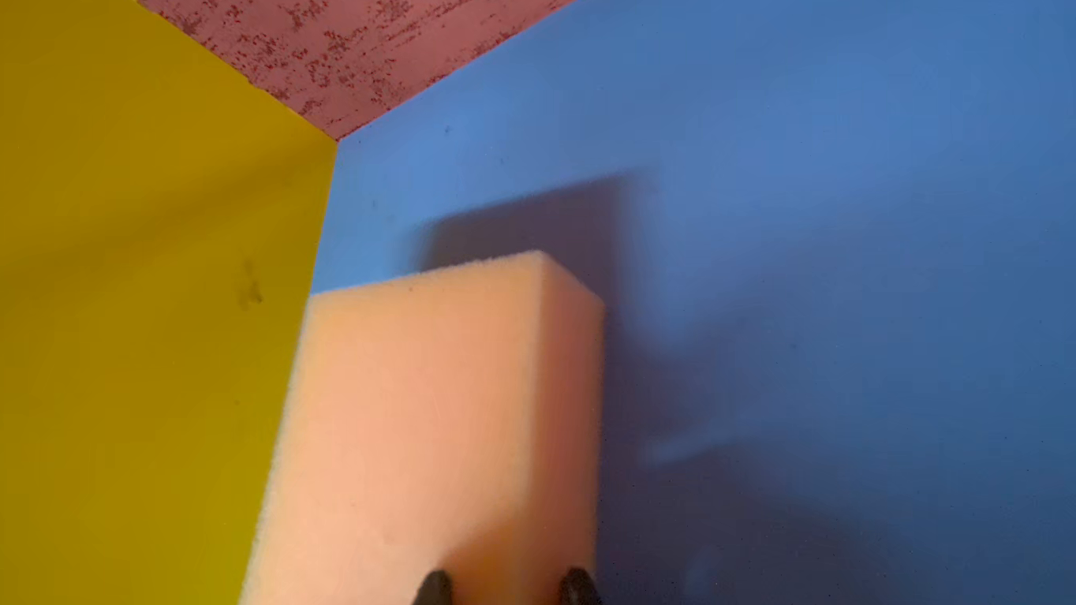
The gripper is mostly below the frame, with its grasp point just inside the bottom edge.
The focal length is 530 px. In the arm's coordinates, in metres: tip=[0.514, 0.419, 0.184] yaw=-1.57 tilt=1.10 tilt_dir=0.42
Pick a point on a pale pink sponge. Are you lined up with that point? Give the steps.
Pale pink sponge: pixel (438, 446)
Spot straight below the gripper: (553, 600)
Offset right in the image ≈ -0.002 m
Offset up in the image ≈ 0.024 m
Image right, in the arm's axes = (cos(yaw), sin(yaw)) = (cos(-1.57), sin(-1.57)) = (0.001, -1.000)
Image up, in the arm's axes = (-sin(yaw), cos(yaw)) = (1.000, 0.001)
Move = offset right · image right + offset up · image up = -0.002 · (0.001, -1.000) + 0.024 · (1.000, 0.001) = (0.024, 0.002) m
Goal = tip + move = (0.514, 0.419) + (0.024, 0.002) = (0.538, 0.421) m
Distance to move = √(0.024² + 0.002²) = 0.024 m
Lined up (within 0.02 m)? 0.024 ≥ 0.02, so no
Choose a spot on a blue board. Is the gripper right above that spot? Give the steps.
Blue board: pixel (884, 144)
Spot straight below the gripper: (553, 600)
Offset right in the image ≈ 0.077 m
Offset up in the image ≈ 0.070 m
Image right, in the arm's axes = (cos(yaw), sin(yaw)) = (cos(-1.57), sin(-1.57)) = (0.001, -1.000)
Image up, in the arm's axes = (-sin(yaw), cos(yaw)) = (1.000, 0.001)
Move = offset right · image right + offset up · image up = 0.077 · (0.001, -1.000) + 0.070 · (1.000, 0.001) = (0.070, -0.077) m
Goal = tip + move = (0.514, 0.419) + (0.070, -0.077) = (0.584, 0.342) m
Distance to move = √(0.070² + (-0.077)²) = 0.104 m
Lined up (within 0.02 m)? 0.104 ≥ 0.02, so no
